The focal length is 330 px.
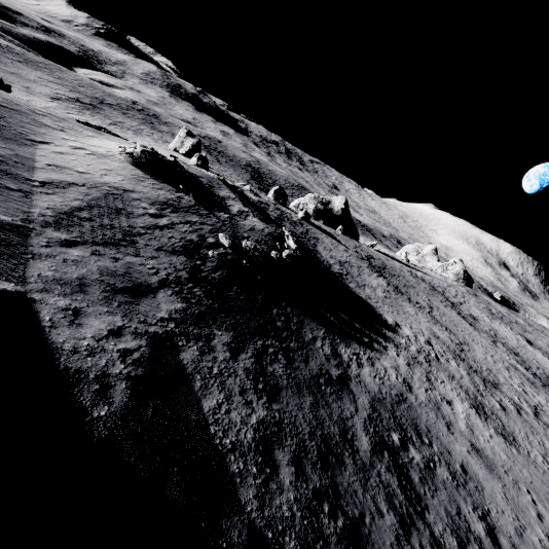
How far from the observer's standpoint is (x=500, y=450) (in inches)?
674

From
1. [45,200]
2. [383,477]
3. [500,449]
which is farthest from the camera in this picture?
[500,449]

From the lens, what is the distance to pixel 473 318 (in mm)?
48556

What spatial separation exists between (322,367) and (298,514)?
7.69 metres

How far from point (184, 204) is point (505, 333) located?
53.3 meters

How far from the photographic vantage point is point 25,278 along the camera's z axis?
8.30 metres

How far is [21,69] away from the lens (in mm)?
54750

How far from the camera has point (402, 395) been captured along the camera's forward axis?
16.8 m

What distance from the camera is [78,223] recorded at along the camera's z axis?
12.3 meters

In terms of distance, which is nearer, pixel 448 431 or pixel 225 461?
pixel 225 461

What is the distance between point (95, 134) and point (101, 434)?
2545 cm

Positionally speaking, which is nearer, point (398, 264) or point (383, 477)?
point (383, 477)

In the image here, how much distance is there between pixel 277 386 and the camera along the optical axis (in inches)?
441

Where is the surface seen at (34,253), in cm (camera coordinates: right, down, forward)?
(-694, -61, 944)

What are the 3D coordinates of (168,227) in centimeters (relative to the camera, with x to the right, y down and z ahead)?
(-527, -231, 1621)

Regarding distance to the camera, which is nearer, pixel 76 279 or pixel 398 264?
pixel 76 279

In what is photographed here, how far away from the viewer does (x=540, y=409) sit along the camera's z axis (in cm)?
2655

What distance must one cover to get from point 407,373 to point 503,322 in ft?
176

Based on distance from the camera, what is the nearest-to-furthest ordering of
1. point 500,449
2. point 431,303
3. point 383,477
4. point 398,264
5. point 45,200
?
1. point 383,477
2. point 45,200
3. point 500,449
4. point 431,303
5. point 398,264

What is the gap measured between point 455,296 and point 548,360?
15388 mm

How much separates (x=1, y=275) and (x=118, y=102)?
80.3 m

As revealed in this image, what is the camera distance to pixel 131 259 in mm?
12577

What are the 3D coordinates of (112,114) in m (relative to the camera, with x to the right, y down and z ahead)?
(-30.56, -30.17, 61.53)
